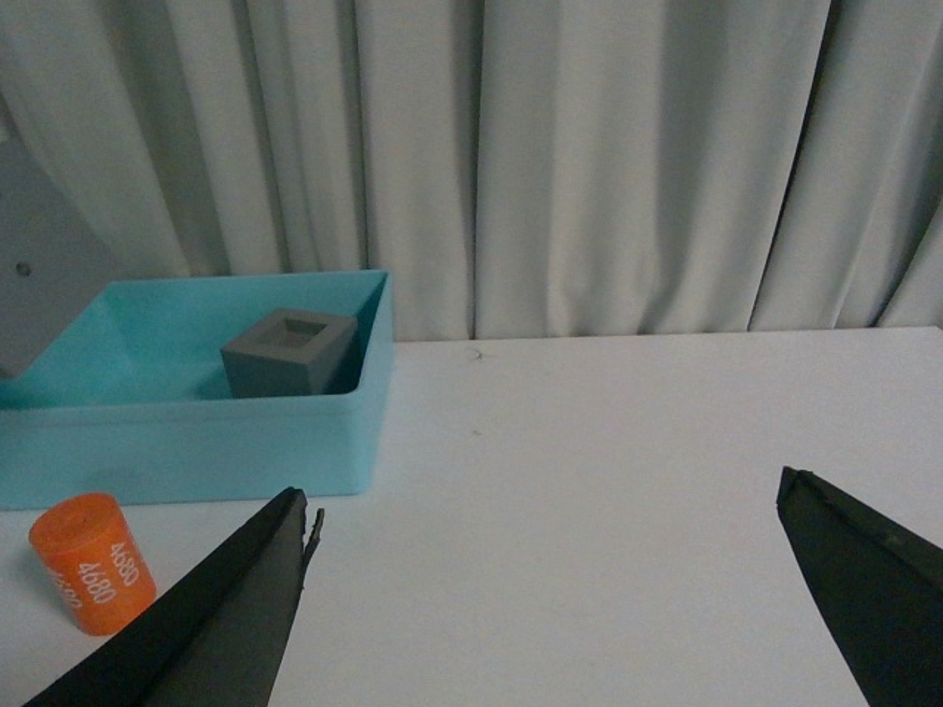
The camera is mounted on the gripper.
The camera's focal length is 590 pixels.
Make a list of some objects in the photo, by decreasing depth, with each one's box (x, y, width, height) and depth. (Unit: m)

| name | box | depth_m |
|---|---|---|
| gray curtain | [0, 0, 943, 339] | 0.568 |
| gray square block | [221, 309, 140, 89] | 0.502 |
| orange cylinder | [29, 492, 127, 143] | 0.332 |

